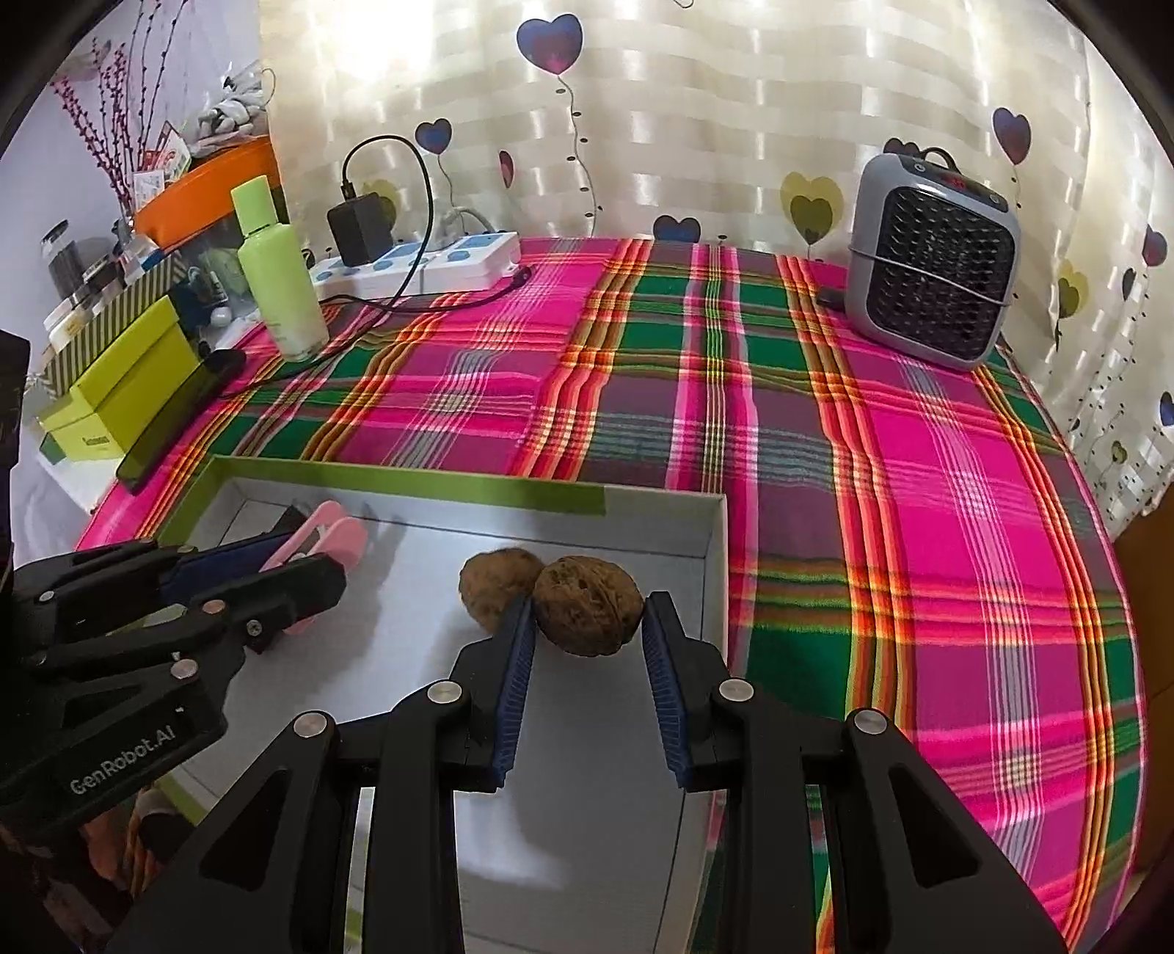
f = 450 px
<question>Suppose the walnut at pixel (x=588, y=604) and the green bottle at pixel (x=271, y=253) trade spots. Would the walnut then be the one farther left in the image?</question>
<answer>yes</answer>
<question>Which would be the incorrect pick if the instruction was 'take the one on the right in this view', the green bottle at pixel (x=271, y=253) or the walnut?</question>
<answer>the green bottle</answer>
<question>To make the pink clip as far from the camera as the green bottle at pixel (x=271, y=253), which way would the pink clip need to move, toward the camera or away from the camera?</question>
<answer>away from the camera</answer>
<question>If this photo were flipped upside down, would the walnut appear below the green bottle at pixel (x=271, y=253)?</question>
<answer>no</answer>
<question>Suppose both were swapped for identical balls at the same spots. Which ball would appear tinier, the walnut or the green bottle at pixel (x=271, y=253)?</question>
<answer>the green bottle</answer>
